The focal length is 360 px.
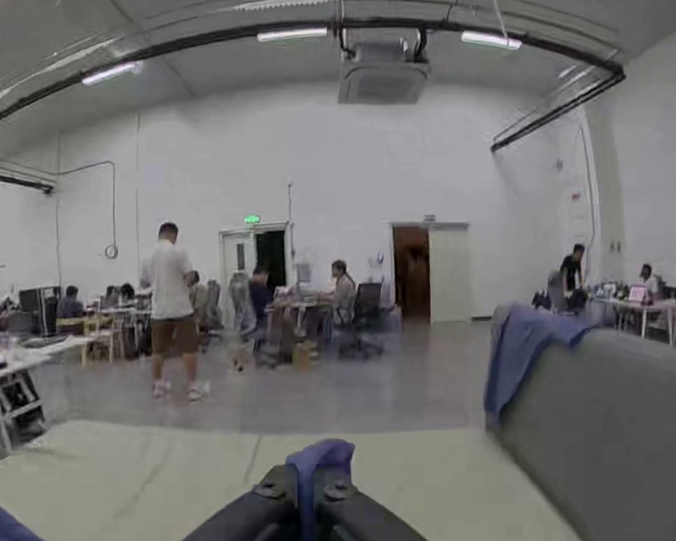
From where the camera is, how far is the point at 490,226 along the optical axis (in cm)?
731.8

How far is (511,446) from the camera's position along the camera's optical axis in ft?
3.42

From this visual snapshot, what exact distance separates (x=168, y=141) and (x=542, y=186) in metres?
8.49

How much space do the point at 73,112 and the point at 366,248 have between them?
7.48 m

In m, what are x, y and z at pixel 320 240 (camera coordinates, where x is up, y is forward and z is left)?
(0.611, 7.263, 0.357)

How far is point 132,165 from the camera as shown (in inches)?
282.26

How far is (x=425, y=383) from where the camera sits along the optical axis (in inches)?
138.02

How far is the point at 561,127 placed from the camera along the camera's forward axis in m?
6.92

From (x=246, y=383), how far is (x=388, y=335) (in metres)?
3.15

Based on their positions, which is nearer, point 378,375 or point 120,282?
point 378,375

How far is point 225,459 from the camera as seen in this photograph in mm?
1118

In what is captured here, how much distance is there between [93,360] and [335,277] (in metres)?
4.04

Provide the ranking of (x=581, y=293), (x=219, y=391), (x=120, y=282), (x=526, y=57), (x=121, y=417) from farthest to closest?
(x=120, y=282) > (x=526, y=57) > (x=581, y=293) > (x=219, y=391) > (x=121, y=417)

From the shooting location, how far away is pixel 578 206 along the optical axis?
6.67 metres

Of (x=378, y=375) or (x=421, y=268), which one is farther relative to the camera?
(x=421, y=268)

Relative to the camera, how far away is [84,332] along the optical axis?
451.6 cm

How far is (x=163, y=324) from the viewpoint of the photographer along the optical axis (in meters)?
3.07

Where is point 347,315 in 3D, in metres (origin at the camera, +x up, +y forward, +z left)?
(-0.633, 4.970, -0.140)

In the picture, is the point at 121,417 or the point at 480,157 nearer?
the point at 121,417

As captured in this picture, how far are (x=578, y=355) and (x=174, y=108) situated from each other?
8.37 m

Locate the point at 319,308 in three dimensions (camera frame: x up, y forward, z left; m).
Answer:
(-0.548, 5.070, 0.262)

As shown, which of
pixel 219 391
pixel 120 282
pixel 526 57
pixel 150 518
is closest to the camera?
pixel 150 518

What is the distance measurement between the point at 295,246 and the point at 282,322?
3090mm
